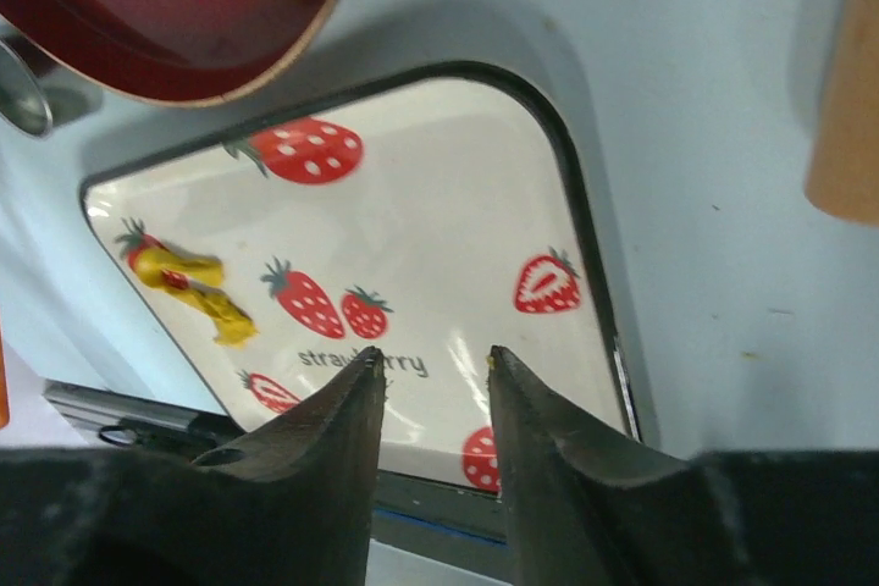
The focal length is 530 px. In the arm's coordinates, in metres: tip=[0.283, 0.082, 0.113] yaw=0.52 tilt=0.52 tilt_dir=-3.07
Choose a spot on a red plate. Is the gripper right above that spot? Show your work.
Red plate: at (176, 51)
Going straight down, the gripper lands at: (544, 207)
Offset right in the image ≈ -0.191 m
Offset up in the image ≈ 0.043 m
Image right, in the arm's axes = (cos(yaw), sin(yaw)) = (cos(0.52), sin(0.52)) = (0.868, 0.497)
Image up, in the arm's axes = (-sin(yaw), cos(yaw)) = (-0.497, 0.868)
Move = offset right × image right + offset up × image up = -0.191 × (0.868, 0.497) + 0.043 × (-0.497, 0.868) = (-0.187, -0.058) m
Target = tip + move = (0.283, 0.082) + (-0.187, -0.058) = (0.096, 0.024) m
Length of the move = √((-0.187)² + (-0.058)²) = 0.196 m
Lined up (within 0.02 m)? 0.196 ≥ 0.02, so no
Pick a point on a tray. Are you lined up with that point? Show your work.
Tray: at (381, 213)
Going straight down, the gripper lands at: (544, 207)
Offset right in the image ≈ -0.082 m
Offset up in the image ≈ -0.024 m
Image right, in the arm's axes = (cos(yaw), sin(yaw)) = (cos(0.52), sin(0.52)) = (0.868, 0.497)
Image up, in the arm's axes = (-sin(yaw), cos(yaw)) = (-0.497, 0.868)
Move = offset right × image right + offset up × image up = -0.082 × (0.868, 0.497) + (-0.024) × (-0.497, 0.868) = (-0.059, -0.062) m
Target = tip + move = (0.283, 0.082) + (-0.059, -0.062) = (0.224, 0.020) m
Length of the move = √((-0.059)² + (-0.062)²) = 0.086 m
Lined up (within 0.02 m)? 0.086 ≥ 0.02, so no
